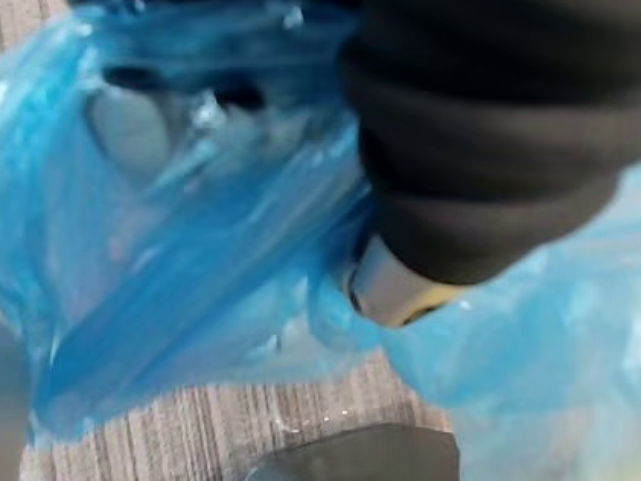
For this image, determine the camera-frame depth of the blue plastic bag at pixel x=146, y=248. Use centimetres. 9.8
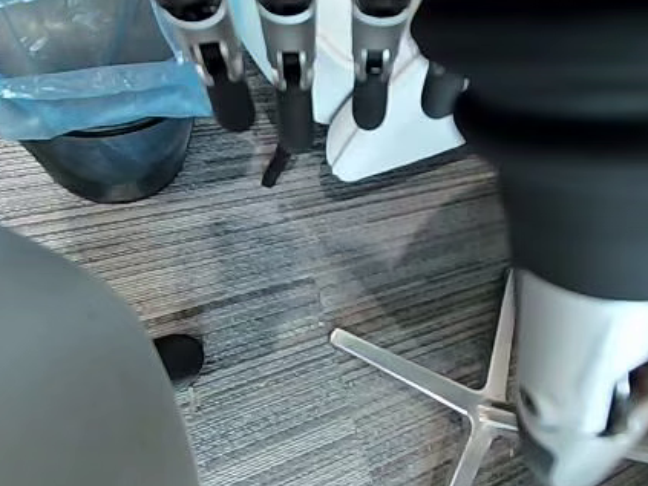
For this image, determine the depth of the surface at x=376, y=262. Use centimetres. 68.9
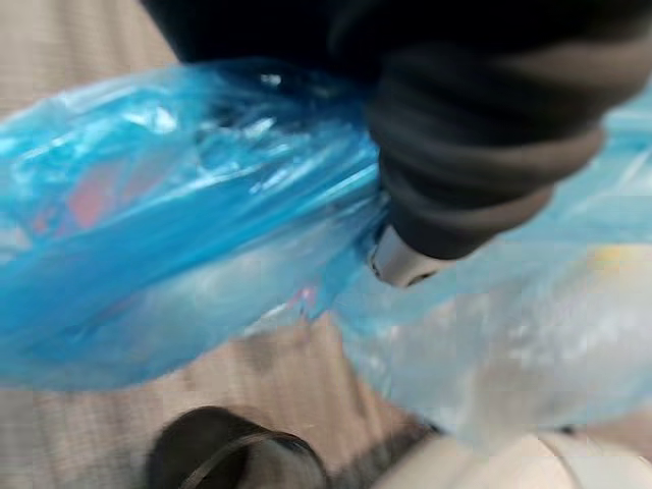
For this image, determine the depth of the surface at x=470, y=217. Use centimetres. 6.4
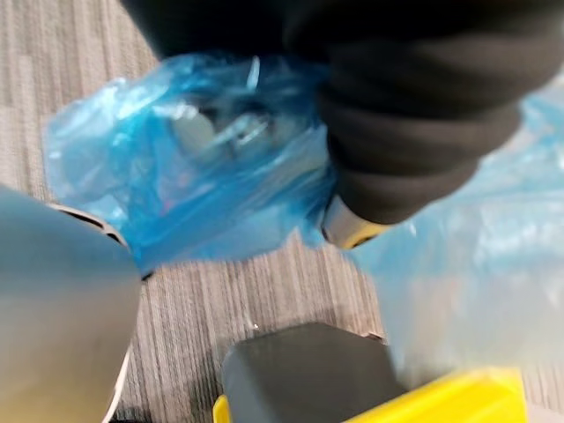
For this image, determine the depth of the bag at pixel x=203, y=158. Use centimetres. 8.7
